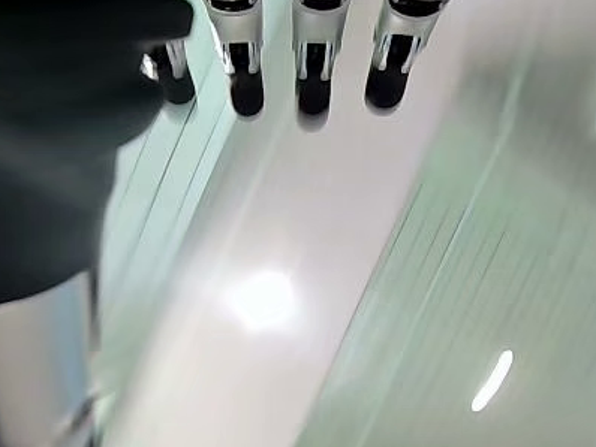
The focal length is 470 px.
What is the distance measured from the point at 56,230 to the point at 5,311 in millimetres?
17

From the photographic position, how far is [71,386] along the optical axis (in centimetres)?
9.7

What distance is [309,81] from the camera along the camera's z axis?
0.563 ft

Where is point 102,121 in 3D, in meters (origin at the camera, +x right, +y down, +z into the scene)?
(-0.027, -0.014, 0.063)

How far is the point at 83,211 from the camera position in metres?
0.072

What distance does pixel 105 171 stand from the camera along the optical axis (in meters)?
0.071

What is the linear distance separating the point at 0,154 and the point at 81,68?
1.5 centimetres

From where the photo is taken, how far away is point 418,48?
0.155 metres

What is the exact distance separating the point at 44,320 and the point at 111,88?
43 mm

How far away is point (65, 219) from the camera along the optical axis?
0.071 metres

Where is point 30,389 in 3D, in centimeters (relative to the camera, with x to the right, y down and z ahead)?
(-5.2, 3.2, 9.2)

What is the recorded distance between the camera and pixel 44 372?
0.295 feet

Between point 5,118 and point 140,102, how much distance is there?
1.7 centimetres

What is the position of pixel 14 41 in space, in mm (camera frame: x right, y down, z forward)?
(-31, -20, 49)

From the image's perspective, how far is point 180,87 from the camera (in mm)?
183

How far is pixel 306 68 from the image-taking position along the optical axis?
166 mm
